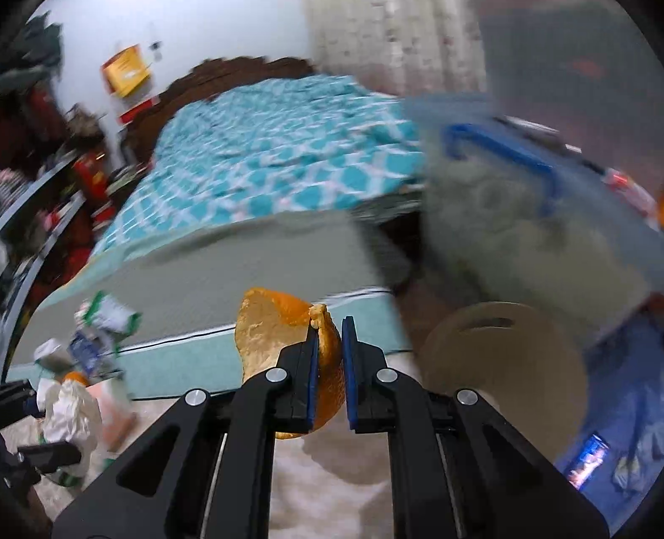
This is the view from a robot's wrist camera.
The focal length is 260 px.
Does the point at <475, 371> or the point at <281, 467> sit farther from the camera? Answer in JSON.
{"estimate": "point at <475, 371>"}
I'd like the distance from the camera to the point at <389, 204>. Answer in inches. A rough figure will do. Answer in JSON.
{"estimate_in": 19}
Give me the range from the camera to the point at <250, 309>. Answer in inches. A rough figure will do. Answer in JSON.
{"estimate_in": 6}
